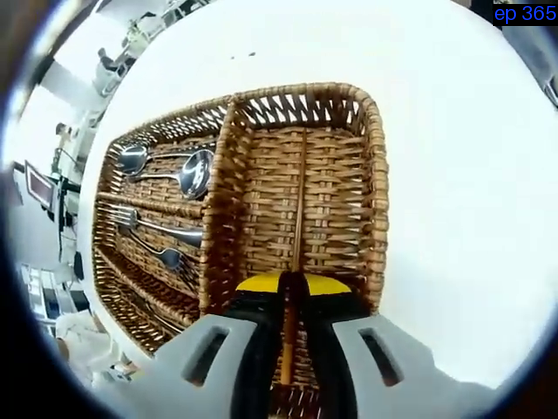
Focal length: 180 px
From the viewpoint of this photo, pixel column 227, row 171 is 11 cm away.
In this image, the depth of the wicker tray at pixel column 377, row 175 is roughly 8 cm.
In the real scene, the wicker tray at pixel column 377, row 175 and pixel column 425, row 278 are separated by 10 cm, point to point.
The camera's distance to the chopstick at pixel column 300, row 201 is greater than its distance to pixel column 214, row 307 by 4 cm.
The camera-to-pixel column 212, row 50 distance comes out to 22 cm.
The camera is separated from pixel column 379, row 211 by 7 cm.
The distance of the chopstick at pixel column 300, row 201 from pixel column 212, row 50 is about 31 cm.
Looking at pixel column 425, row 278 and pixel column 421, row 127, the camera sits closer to pixel column 425, row 278.
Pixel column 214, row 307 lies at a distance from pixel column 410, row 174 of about 17 cm.
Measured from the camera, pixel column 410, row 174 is 12 cm away.
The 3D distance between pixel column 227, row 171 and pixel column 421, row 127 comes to 16 cm.
